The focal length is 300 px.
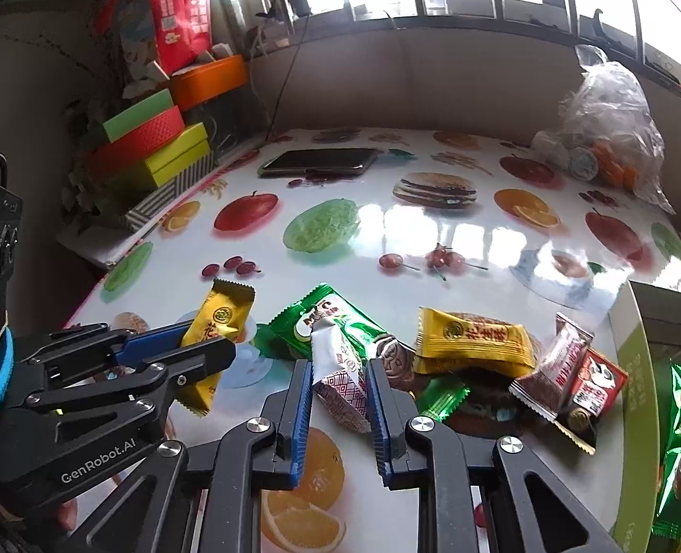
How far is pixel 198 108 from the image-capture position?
474 millimetres

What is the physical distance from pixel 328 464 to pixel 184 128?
0.582 m

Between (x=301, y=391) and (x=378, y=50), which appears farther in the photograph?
(x=378, y=50)

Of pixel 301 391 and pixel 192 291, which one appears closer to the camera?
pixel 301 391

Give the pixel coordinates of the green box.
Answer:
(632, 349)

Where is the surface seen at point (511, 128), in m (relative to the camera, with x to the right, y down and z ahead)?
(0.297, -0.261, 0.403)

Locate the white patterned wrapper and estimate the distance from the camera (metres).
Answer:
(344,383), 0.104 metres

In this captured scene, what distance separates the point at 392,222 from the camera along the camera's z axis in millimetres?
276

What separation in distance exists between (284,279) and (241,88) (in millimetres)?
551

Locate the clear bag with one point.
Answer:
[609, 125]

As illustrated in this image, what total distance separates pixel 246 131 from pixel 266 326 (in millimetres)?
585

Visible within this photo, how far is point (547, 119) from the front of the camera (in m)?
0.357

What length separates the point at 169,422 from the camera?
163 mm

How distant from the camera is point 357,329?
0.185 meters

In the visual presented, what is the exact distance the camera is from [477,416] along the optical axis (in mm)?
138

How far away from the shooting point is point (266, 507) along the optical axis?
0.120 meters

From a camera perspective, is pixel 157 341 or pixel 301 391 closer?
pixel 301 391

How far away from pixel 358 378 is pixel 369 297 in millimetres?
110

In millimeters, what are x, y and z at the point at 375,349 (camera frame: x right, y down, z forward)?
(21, 43, 169)

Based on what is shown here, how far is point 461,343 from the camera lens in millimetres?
149
